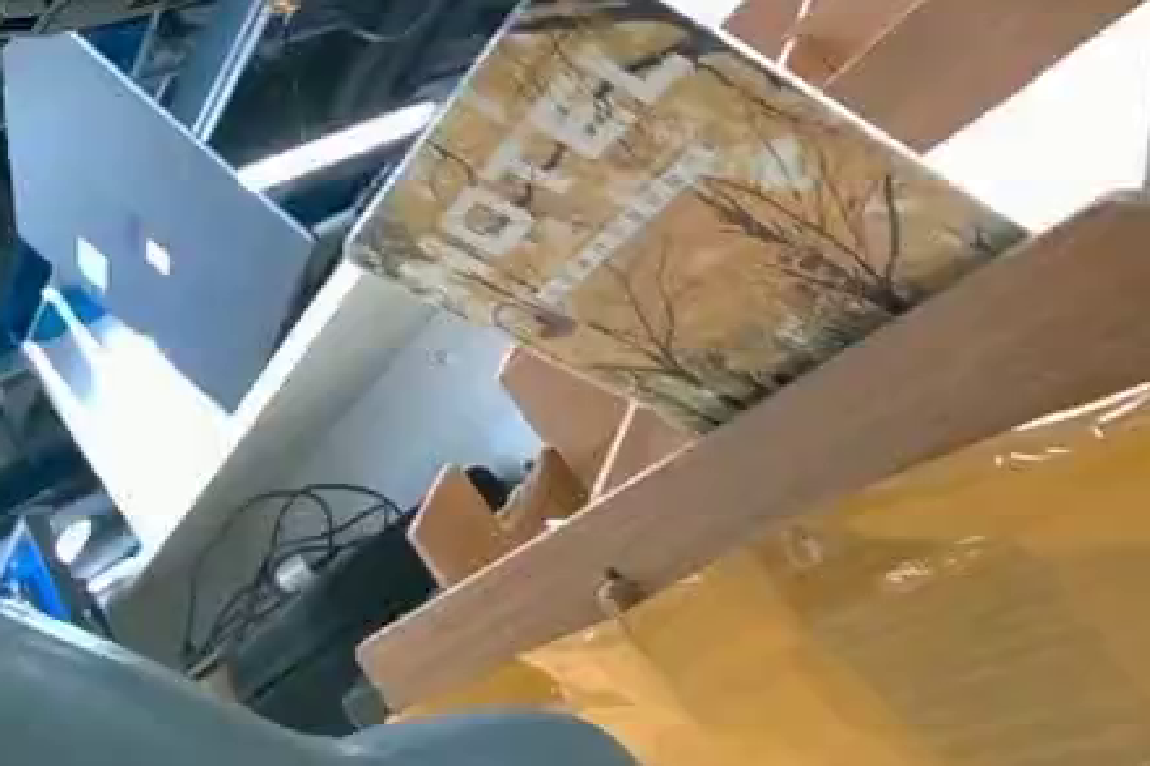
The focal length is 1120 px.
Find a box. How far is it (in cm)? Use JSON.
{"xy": [1012, 341], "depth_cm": 9.3}
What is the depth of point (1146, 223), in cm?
8.1
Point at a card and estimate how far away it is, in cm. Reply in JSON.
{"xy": [675, 223], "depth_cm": 10.1}
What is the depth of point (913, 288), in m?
0.100
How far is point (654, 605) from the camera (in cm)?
13.6
